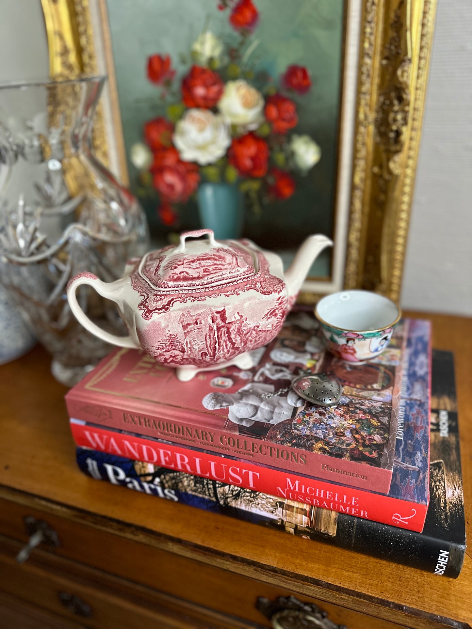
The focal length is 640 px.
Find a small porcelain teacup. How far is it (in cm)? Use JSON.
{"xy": [357, 324], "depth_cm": 64.5}
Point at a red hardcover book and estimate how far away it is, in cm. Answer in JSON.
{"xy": [252, 477], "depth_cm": 54.7}
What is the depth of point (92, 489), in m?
0.61
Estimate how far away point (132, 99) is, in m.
0.74
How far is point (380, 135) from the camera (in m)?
0.67
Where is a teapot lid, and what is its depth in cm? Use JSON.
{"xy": [199, 263], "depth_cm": 54.5}
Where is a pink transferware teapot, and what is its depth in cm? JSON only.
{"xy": [201, 299], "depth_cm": 53.1}
